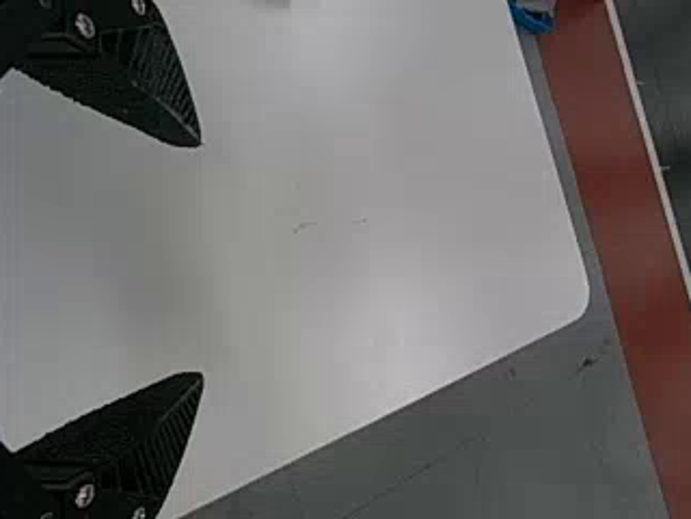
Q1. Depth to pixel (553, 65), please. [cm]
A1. 208.3 centimetres from the camera.

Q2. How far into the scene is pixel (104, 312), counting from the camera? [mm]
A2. Approximately 247 millimetres.

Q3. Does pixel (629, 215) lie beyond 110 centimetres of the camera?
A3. Yes.

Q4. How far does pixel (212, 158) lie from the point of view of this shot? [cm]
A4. 29.3 centimetres from the camera.

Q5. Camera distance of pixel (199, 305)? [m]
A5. 0.272 metres, roughly.

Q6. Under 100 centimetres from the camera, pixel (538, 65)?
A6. No.

